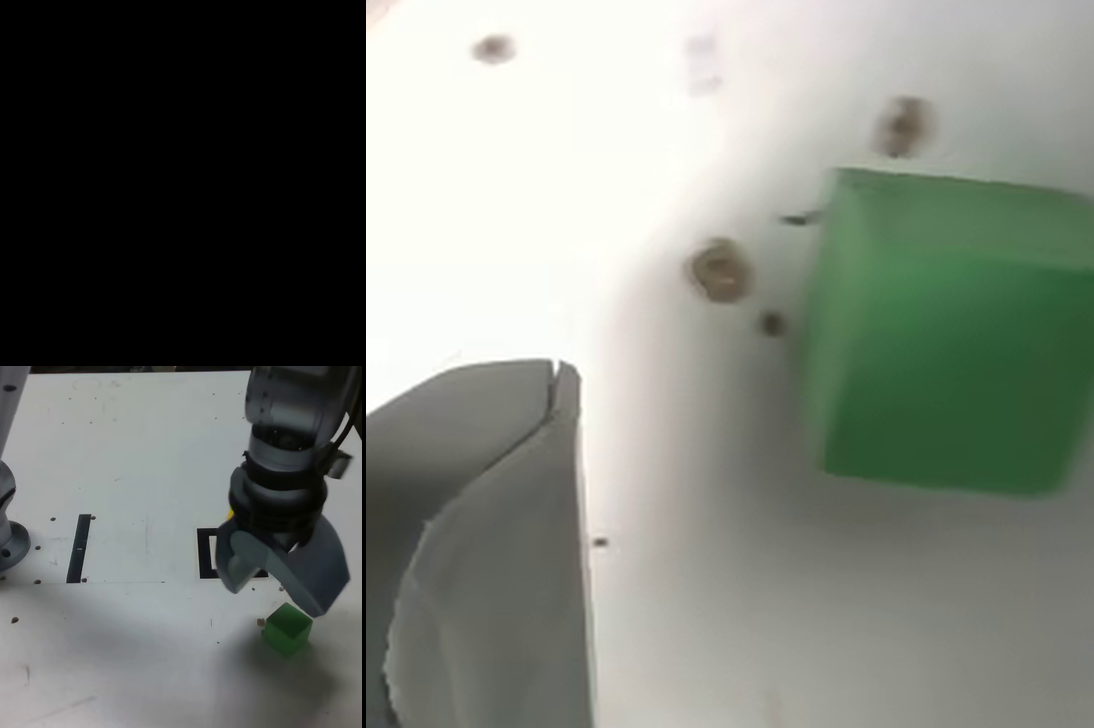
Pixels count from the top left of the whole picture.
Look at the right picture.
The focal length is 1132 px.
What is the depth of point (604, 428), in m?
0.226
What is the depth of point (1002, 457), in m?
0.178
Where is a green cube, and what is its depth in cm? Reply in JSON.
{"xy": [962, 328], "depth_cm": 16.8}
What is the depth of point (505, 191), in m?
0.202
